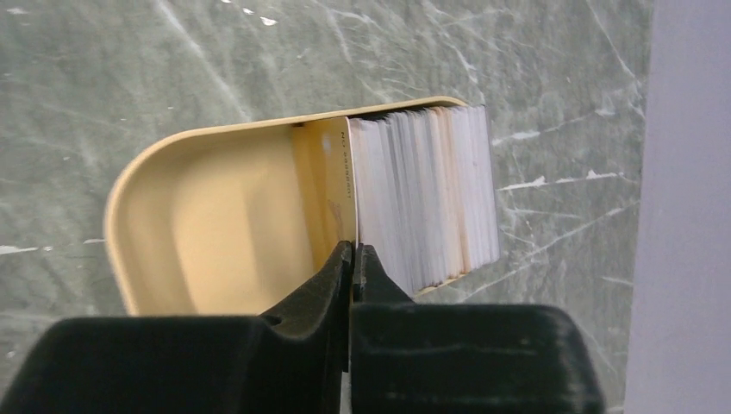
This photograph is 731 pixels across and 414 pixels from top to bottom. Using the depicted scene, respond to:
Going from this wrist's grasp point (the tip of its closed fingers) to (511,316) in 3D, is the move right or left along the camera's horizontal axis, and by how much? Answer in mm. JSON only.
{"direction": "right", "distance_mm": 18}

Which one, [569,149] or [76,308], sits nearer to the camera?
[76,308]

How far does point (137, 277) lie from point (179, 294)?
21 mm

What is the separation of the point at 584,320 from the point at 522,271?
0.383 ft

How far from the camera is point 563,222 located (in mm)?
331

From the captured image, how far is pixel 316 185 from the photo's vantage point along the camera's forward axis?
0.191 m

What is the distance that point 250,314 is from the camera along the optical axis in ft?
0.640

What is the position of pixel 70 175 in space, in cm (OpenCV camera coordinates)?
(-12.8, -1.2, 15.6)

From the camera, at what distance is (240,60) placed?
184mm

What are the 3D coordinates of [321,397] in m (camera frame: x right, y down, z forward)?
(-0.009, 0.032, 0.062)

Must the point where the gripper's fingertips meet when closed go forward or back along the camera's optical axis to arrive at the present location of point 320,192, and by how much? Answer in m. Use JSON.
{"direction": "forward", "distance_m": 0.039}

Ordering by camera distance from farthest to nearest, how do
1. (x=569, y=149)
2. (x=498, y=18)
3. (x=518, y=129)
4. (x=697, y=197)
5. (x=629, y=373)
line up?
1. (x=629, y=373)
2. (x=697, y=197)
3. (x=569, y=149)
4. (x=518, y=129)
5. (x=498, y=18)

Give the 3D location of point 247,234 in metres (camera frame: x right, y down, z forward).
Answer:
(-0.064, 0.015, 0.191)

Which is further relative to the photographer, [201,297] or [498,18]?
[498,18]

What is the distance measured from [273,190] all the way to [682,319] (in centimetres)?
42.9

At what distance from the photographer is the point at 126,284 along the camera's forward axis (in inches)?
6.15

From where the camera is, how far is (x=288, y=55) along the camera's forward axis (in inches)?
7.70

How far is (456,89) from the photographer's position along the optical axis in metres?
0.253

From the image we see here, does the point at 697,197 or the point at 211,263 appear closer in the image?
the point at 211,263

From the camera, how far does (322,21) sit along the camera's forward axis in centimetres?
20.2

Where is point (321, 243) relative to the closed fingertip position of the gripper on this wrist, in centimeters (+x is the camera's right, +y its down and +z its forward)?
(-2.1, 0.2, 4.9)

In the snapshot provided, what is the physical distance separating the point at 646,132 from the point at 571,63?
0.475 feet

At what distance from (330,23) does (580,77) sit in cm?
23.2

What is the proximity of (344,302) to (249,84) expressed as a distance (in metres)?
0.137

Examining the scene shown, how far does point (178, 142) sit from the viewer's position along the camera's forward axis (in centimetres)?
16.7

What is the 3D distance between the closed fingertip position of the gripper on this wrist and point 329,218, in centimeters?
3.9

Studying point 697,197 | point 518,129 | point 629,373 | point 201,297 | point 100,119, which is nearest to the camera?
point 100,119
